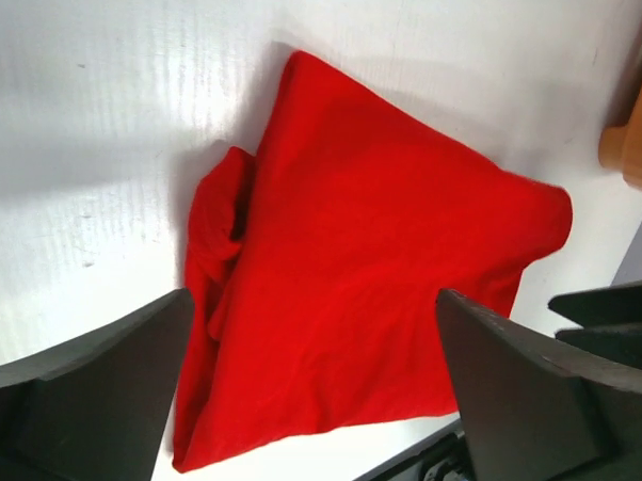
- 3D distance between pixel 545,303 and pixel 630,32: 29.6 cm
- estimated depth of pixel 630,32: 35.2 cm
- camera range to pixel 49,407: 7.0 cm
